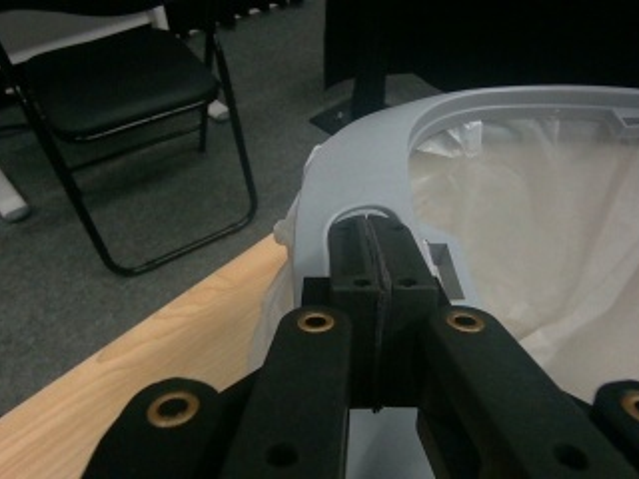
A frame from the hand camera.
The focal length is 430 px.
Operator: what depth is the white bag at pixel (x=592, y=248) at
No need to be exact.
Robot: 9 inches.
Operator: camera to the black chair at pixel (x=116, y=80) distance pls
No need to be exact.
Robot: 37 inches.
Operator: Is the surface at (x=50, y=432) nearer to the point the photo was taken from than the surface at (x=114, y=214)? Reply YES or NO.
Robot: YES.
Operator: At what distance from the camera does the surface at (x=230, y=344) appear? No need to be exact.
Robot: 14 inches.
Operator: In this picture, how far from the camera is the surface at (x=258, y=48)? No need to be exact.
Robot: 76 inches.
